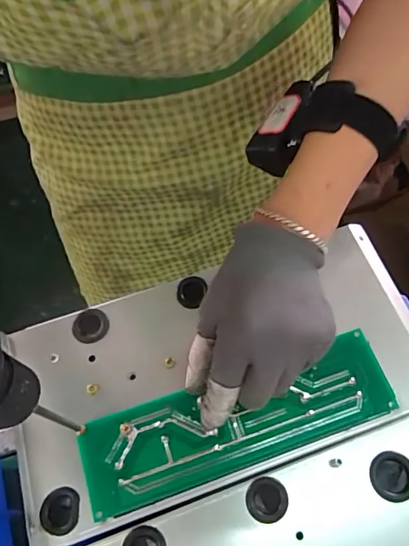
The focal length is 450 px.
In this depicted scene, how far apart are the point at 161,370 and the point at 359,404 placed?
12.82 inches

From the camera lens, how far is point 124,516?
0.28m

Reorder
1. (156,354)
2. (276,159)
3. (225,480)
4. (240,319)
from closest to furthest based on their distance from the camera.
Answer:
(240,319)
(225,480)
(276,159)
(156,354)

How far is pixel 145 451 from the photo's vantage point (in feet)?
0.96

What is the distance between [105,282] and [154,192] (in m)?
0.16

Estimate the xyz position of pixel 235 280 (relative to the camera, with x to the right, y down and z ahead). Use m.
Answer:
(0.019, 0.005, 0.272)

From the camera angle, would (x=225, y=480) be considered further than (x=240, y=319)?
Yes

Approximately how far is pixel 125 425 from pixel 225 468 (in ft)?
0.23

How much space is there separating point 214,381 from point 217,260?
32.6 centimetres

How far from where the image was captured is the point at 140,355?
57.9 centimetres

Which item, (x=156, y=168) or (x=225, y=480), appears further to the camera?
(x=156, y=168)

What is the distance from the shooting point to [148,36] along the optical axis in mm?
234

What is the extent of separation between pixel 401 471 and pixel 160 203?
321mm

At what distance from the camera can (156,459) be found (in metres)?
0.29

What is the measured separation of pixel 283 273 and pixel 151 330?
0.35 metres

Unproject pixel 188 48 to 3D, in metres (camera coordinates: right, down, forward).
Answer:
(-0.008, -0.128, 0.265)

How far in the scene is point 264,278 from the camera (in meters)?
0.26

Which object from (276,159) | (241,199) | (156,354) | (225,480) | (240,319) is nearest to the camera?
(240,319)

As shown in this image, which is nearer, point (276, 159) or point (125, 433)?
point (125, 433)

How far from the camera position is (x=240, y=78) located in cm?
37.1

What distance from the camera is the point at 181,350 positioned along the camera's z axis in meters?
0.59

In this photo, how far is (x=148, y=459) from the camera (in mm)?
289

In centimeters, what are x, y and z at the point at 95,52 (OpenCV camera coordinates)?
(-5.7, -11.7, 24.9)
